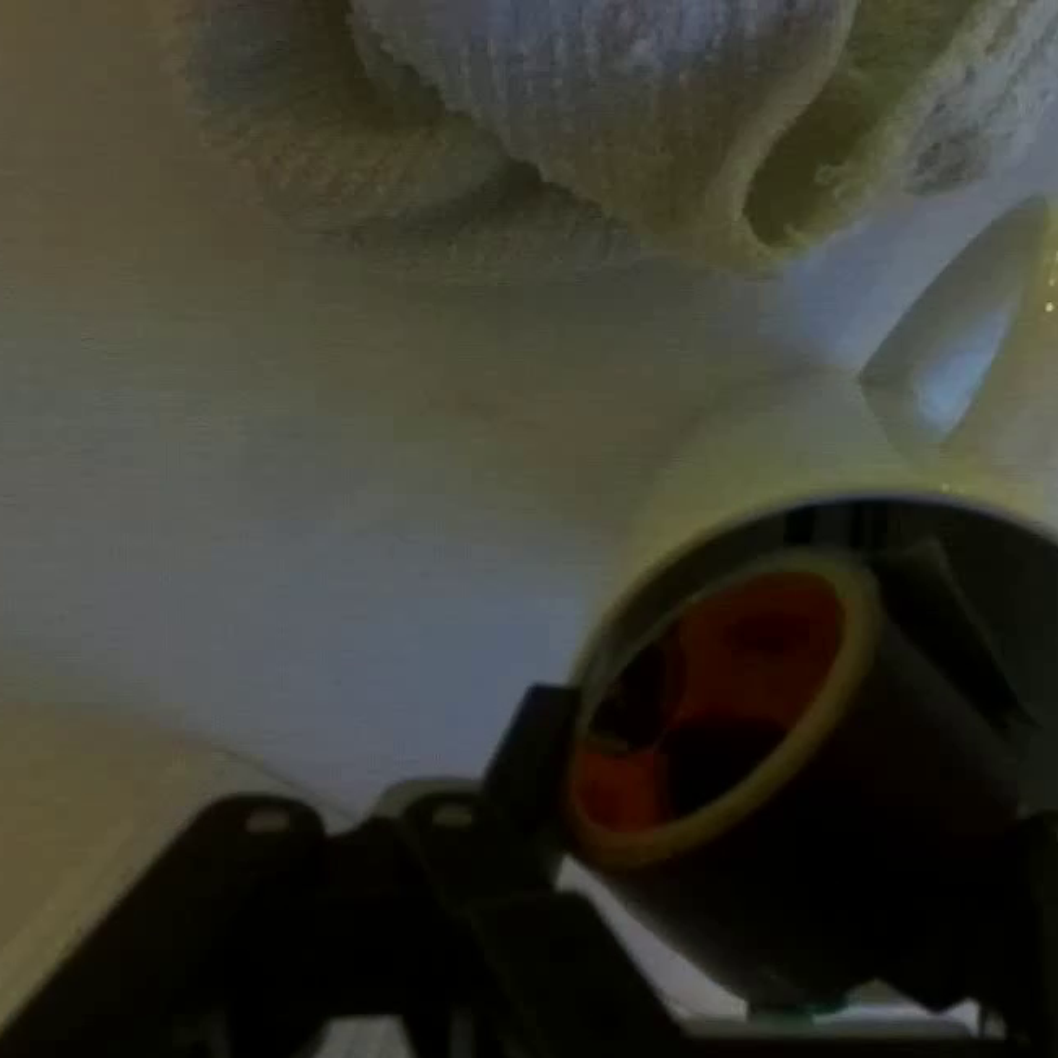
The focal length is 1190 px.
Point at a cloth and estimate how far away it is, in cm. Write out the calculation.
Pixel: (488, 135)
Edges: (208, 139), (1027, 139)
Apparent span = 1027 - 208 = 819 px
Real span ~ 13.9 cm
Distance from the camera = focal length * real span / apparent span = 1190 * 13.9 / 819 = 20.2 cm
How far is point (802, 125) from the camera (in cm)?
18.4
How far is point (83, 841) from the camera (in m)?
0.338
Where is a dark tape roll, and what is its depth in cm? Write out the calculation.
Pixel: (777, 883)
Edges: (664, 935), (922, 654)
Apparent span = sqrt((922 - 664)**2 + (935 - 654)**2) = 381 px
Real span ~ 4.3 cm
Distance from the camera = focal length * real span / apparent span = 1190 * 4.3 / 381 = 13.4 cm
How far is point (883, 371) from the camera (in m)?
0.234
